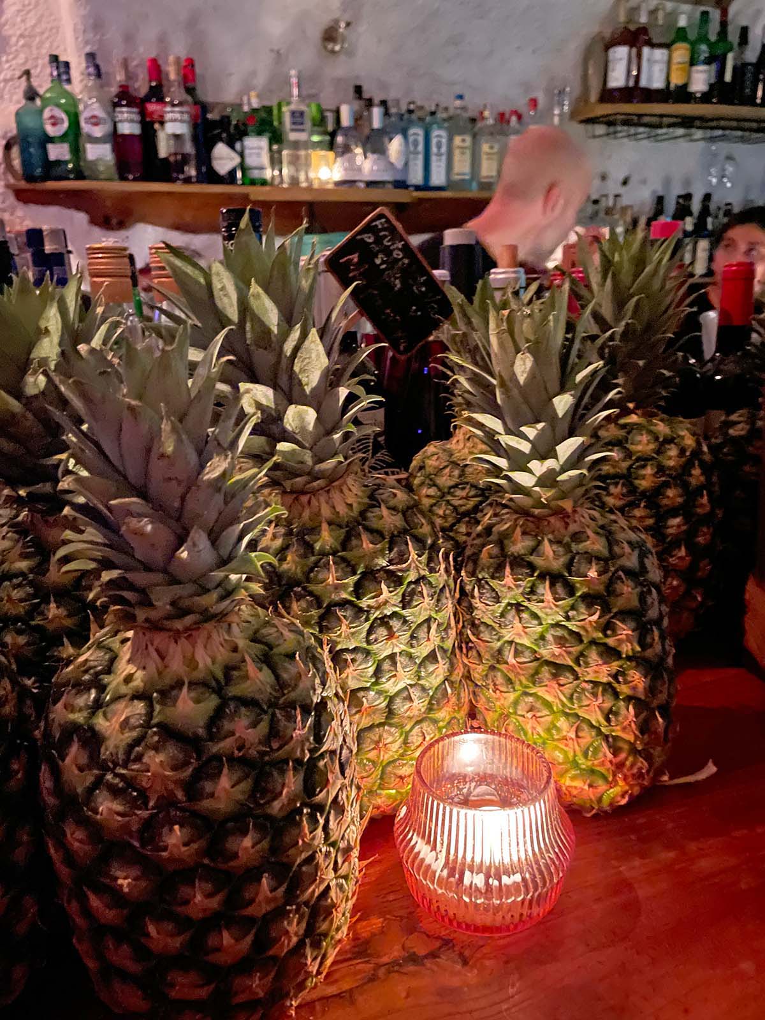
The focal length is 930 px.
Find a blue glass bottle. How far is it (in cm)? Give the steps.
Pixel: (32, 134)
Edge pixels: (27, 69), (36, 183)
Span in the image = sqrt((36 - 27)**2 + (183 - 69)**2) = 114 px
Actual span ~ 27.5 cm
Distance from the camera = focal length * actual span / span in the image = 930 * 27.5 / 114 = 224.3 cm
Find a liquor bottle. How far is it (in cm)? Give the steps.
Pixel: (96, 125)
Edge pixels: (91, 52), (100, 180)
Span in the image = sqrt((100 - 91)**2 + (180 - 52)**2) = 128 px
Actual span ~ 30.7 cm
Distance from the camera = focal length * actual span / span in the image = 930 * 30.7 / 128 = 223.1 cm
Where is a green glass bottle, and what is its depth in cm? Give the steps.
Pixel: (60, 127)
Edge pixels: (53, 53), (66, 180)
Span in the image = sqrt((66 - 53)**2 + (180 - 53)**2) = 128 px
Actual span ~ 30.4 cm
Distance from the camera = focal length * actual span / span in the image = 930 * 30.4 / 128 = 220.9 cm
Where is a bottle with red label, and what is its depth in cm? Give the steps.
Pixel: (197, 118)
Edge pixels: (189, 57), (205, 183)
Span in the image = sqrt((205 - 189)**2 + (183 - 57)**2) = 127 px
Actual span ~ 31.4 cm
Distance from the camera = focal length * actual span / span in the image = 930 * 31.4 / 127 = 229.9 cm
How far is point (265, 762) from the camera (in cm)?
87.4
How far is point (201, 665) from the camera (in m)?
0.876
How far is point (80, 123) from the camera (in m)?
2.250
